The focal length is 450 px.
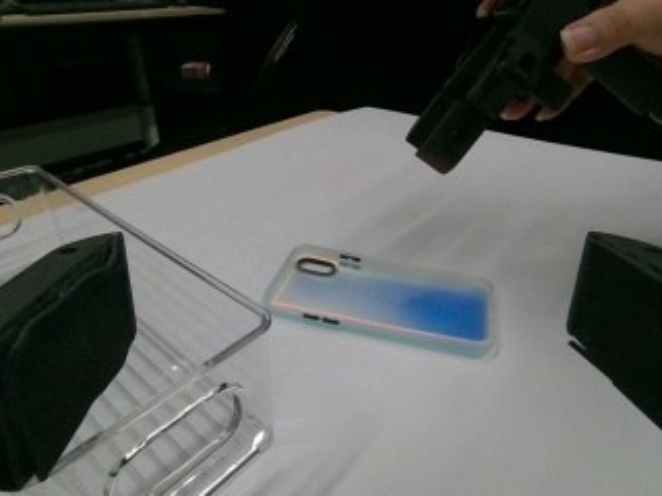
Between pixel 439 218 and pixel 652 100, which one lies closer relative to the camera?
pixel 652 100

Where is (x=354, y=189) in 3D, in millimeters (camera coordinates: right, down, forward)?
(25, -62, 471)

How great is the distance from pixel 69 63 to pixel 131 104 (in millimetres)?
243

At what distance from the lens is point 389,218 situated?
41.8 cm

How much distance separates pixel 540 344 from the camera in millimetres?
278

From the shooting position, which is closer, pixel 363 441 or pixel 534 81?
pixel 363 441

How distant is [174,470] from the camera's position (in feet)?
0.631

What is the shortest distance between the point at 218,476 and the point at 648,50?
30.9 centimetres

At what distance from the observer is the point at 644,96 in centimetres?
25.9

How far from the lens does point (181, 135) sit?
1.288 metres

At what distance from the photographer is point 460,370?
0.258m

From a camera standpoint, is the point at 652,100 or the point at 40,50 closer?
the point at 652,100

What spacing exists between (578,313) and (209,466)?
0.557 ft

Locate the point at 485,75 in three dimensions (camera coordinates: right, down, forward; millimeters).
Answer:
(87, -98, 254)

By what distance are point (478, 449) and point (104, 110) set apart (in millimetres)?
1820

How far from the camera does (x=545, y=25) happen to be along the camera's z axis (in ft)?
0.769

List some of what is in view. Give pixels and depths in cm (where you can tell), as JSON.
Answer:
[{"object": "long clear plastic bin", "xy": [226, 311]}, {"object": "iridescent phone case", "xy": [389, 308], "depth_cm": 30.4}]

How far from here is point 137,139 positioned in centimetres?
176.9
